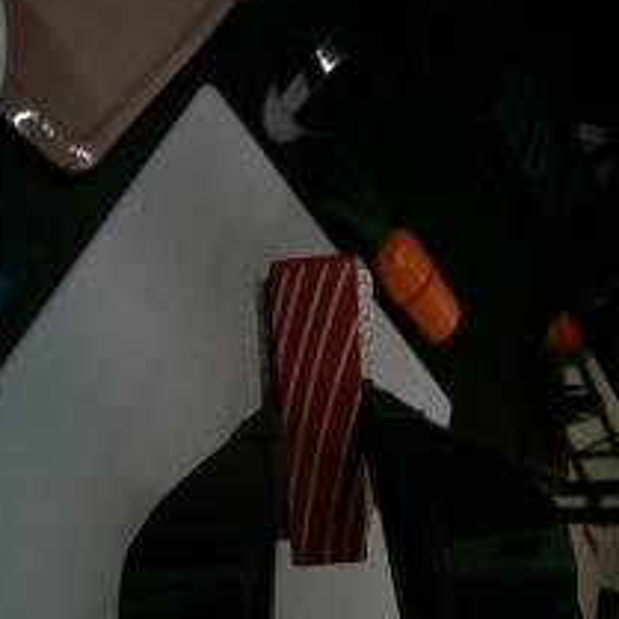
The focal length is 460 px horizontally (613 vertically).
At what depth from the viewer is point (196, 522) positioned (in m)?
0.08

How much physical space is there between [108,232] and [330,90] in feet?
0.55

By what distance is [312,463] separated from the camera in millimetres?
133

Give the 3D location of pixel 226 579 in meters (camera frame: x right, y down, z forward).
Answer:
(-0.013, 0.031, 0.069)

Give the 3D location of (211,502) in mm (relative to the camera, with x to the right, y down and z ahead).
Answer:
(-18, 27, 84)

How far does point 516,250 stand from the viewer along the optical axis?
502 mm

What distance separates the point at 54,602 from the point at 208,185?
189 millimetres

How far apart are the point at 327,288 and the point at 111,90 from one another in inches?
7.90

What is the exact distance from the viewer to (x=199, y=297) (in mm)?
273

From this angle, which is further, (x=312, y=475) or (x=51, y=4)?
(x=51, y=4)

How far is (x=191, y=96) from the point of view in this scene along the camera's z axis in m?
0.29

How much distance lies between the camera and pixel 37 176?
23.3 cm

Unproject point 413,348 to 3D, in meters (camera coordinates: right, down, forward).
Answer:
(0.084, 0.024, 0.375)

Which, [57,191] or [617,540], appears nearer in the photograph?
[57,191]

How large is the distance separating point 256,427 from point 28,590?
155mm

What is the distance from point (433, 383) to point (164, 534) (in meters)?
0.33

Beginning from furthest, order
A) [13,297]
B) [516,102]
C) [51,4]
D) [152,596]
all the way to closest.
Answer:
[516,102] > [51,4] > [13,297] > [152,596]

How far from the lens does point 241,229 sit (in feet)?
0.98

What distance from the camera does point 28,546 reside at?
20.0 centimetres

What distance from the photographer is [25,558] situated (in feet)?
0.65

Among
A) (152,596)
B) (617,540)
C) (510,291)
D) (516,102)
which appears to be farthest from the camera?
(617,540)

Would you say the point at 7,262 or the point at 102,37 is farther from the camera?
the point at 102,37

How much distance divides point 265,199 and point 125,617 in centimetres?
26.2
